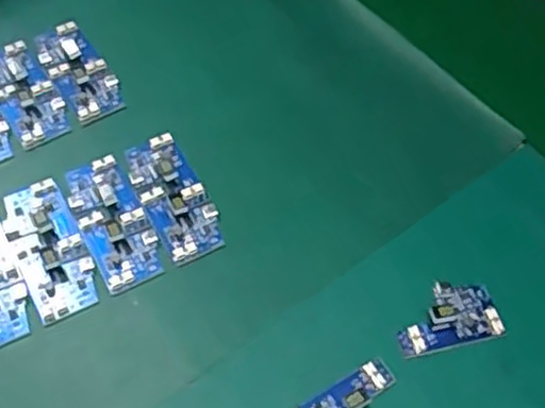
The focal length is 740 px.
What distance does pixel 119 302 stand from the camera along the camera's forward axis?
411 mm

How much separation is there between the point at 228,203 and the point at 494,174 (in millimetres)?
168

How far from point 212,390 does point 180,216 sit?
109 mm

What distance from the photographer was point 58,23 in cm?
53.1

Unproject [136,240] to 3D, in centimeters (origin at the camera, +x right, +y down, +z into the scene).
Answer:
(-7.8, 2.1, 43.3)

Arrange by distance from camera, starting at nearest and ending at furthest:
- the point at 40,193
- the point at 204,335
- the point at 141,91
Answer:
1. the point at 204,335
2. the point at 40,193
3. the point at 141,91

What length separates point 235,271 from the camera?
426 mm

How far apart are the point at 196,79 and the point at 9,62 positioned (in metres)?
0.130

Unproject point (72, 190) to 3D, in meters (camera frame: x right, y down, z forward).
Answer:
(-0.120, -0.008, 0.454)

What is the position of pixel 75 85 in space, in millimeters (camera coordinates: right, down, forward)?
(-132, -79, 502)

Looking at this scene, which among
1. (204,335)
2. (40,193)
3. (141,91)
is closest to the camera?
(204,335)

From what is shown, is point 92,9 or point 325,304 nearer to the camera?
point 325,304

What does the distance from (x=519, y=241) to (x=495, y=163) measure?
2.39 inches

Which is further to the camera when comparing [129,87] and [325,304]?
[129,87]

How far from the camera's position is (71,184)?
457 mm

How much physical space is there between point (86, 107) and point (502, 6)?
348 mm

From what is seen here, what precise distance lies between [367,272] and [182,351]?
0.114 metres

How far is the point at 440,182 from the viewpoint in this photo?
18.33 inches

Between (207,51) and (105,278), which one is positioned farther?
(207,51)

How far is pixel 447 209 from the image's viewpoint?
45.1cm

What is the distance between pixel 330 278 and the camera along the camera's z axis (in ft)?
1.392

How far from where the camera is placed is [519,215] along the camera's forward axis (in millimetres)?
444

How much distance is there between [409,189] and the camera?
0.462m
